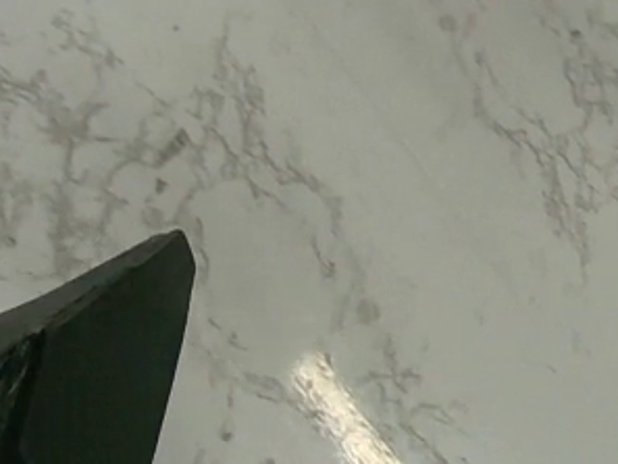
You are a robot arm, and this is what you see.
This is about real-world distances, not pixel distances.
Between point (481, 452) and point (38, 38), the distance is 318 mm.
A string stretched from point (59, 292) to point (500, 98) would measure 425 mm.
Relative to the camera, point (38, 38) sits at a depth of 437 mm.
Ranking point (290, 259) and point (59, 292) by depth, the farther comes out as point (290, 259).
Between point (217, 265) and point (500, 98), the more distant from the lens is point (500, 98).
In camera coordinates, point (481, 452) has a depth of 440 mm.
Point (315, 23) sits 482 mm from the camera.
